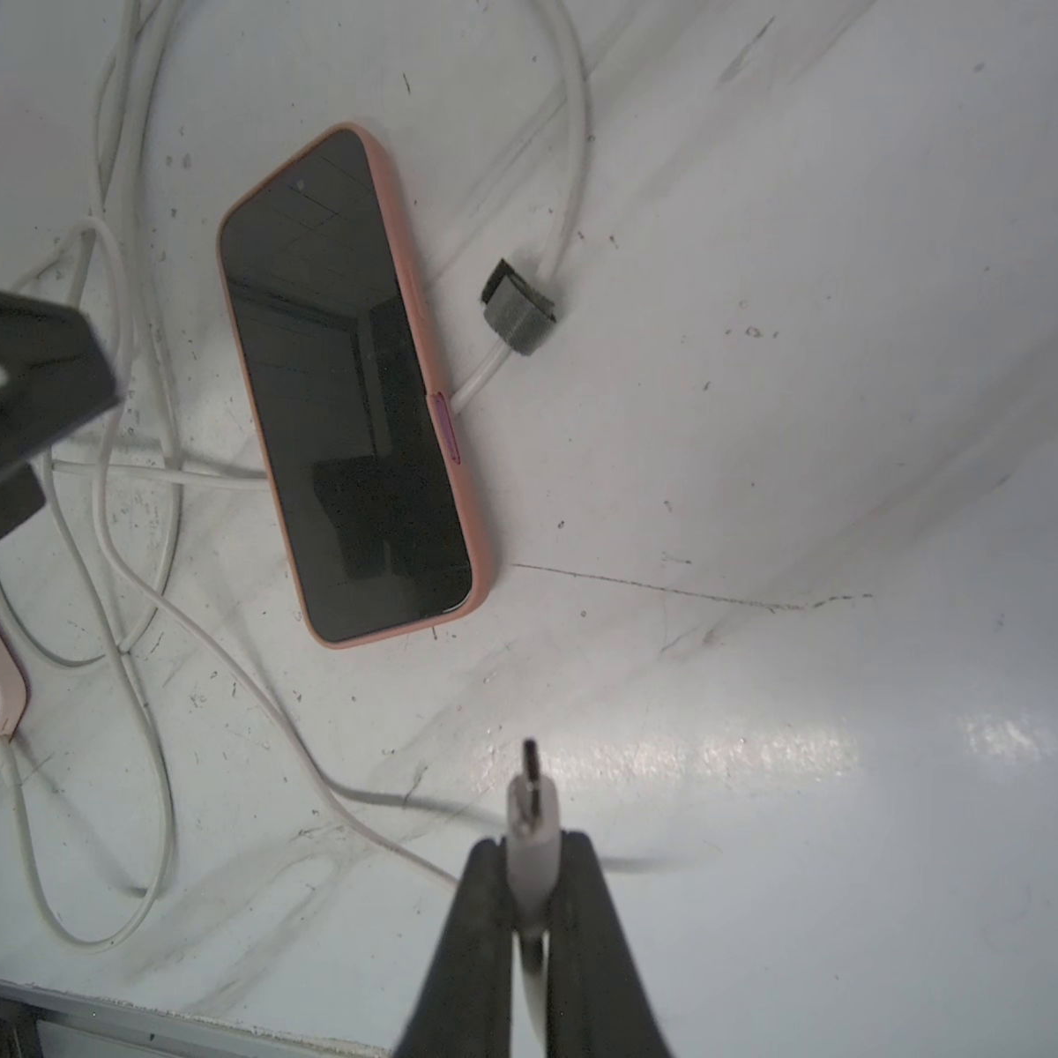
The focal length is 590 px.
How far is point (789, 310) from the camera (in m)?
0.150
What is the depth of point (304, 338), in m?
0.205
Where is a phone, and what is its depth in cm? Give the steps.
Location: (380, 512)
Edge pixels: (292, 159), (408, 630)
Size in pixels = √((408 − 292)² + (630 − 159)²) = 485 px
Real size ≈ 15.3 cm
Distance from the camera = focal length × real size / size in pixels = 590 × 15.3 / 485 = 18.6 cm
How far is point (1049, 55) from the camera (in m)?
0.125
